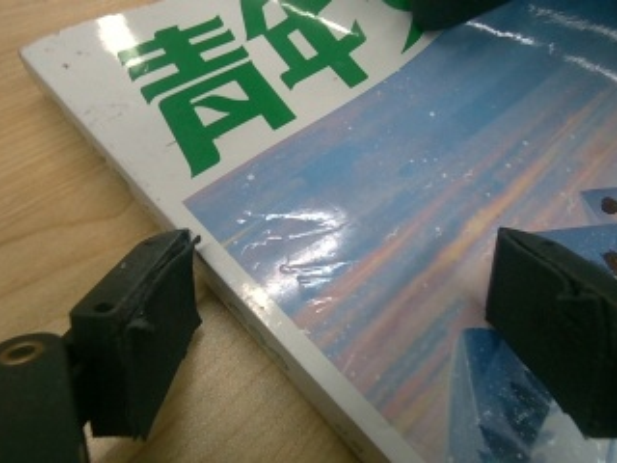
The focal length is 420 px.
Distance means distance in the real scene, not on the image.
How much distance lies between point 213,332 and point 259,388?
0.018 meters

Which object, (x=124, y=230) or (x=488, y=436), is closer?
(x=488, y=436)

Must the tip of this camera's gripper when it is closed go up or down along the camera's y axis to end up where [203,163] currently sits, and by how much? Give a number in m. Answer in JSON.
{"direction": "up", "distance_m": 0.026}

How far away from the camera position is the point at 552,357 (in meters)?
0.075

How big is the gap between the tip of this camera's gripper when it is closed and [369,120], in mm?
47

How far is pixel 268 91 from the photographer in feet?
0.423

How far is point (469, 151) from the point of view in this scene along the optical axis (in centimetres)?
13.3

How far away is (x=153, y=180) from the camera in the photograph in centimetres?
10.5

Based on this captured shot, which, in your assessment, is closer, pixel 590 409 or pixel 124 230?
pixel 590 409

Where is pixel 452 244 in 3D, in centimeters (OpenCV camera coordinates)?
(3.9, 0.3, 11.4)

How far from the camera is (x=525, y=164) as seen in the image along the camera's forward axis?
135mm

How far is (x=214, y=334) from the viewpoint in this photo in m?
0.105

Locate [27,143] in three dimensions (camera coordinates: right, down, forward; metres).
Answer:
(-0.085, -0.026, 0.123)

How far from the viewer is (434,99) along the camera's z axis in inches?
5.60

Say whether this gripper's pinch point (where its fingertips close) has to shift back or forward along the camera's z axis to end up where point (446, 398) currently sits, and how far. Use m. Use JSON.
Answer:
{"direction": "back", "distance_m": 0.025}

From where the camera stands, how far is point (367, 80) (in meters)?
0.141

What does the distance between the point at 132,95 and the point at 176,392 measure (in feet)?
0.267

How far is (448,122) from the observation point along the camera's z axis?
13.8cm

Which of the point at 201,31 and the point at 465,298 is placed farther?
the point at 201,31

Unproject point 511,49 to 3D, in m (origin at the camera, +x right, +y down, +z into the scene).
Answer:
(0.079, -0.071, 0.164)

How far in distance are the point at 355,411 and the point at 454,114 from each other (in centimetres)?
10.0

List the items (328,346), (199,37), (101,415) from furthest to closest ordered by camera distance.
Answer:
(199,37) > (328,346) > (101,415)

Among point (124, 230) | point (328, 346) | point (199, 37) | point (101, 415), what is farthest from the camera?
point (199, 37)

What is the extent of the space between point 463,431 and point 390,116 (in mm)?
91

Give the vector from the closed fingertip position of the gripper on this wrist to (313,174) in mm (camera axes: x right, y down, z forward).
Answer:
(-5, -23, 3)

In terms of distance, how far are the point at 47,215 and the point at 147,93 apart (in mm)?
44

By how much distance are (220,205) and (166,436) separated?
5.5cm
